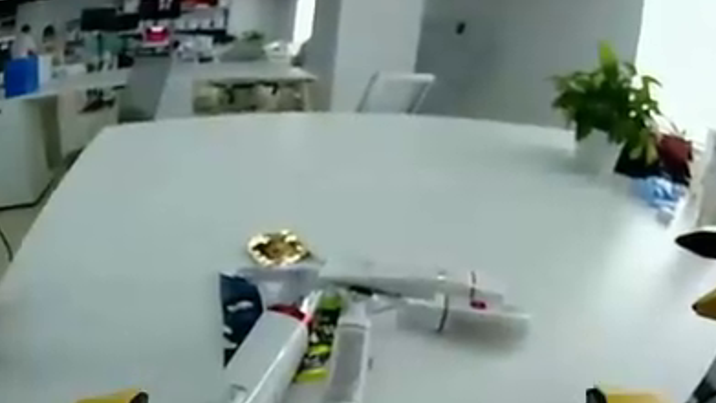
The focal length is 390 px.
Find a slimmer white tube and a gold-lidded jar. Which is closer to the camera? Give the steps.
Slimmer white tube: pixel (345, 363), depth: about 26.6 cm
Gold-lidded jar: pixel (271, 251), depth: about 43.2 cm
Compare the depths: 26.6 < 43.2
Closer: slimmer white tube
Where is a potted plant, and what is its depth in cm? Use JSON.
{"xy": [618, 110], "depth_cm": 86.9}
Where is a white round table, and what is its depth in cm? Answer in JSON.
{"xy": [462, 220], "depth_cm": 56.7}
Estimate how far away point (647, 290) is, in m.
0.432
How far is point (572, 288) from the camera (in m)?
0.428
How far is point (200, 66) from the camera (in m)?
2.660
